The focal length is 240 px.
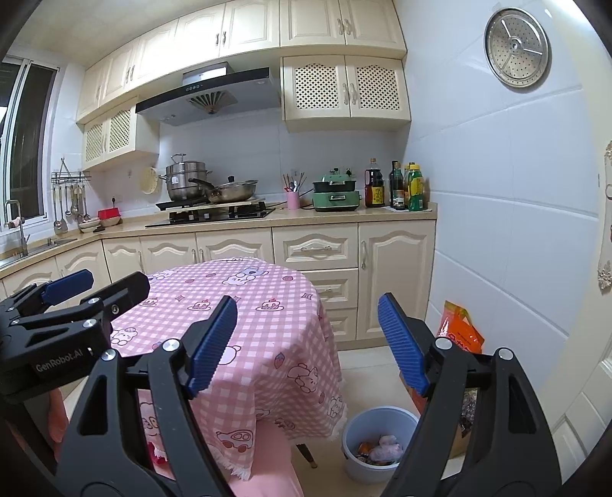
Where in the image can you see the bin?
[374, 437]

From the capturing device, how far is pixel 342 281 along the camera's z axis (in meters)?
1.15

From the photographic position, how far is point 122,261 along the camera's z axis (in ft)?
3.80

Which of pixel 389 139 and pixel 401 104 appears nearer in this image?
pixel 401 104

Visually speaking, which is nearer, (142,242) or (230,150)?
(142,242)

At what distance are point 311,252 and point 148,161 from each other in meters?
1.58

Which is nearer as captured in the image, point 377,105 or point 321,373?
point 321,373

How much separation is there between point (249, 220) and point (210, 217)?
11.38 inches

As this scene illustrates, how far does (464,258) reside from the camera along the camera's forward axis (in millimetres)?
835

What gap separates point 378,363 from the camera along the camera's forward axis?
3.661 feet

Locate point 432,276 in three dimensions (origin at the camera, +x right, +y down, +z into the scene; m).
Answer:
(0.665, 0.222, 1.130)

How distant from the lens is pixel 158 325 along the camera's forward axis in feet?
1.19

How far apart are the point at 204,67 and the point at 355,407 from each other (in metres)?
2.04

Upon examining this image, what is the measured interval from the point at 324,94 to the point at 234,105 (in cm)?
64.3

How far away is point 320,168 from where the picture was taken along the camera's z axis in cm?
158.3

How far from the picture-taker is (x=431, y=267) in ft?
3.69

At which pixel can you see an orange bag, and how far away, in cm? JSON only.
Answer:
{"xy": [461, 337], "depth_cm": 74.7}

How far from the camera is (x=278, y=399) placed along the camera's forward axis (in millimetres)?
374

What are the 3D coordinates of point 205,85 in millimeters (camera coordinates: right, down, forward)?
(-563, -831, 1029)
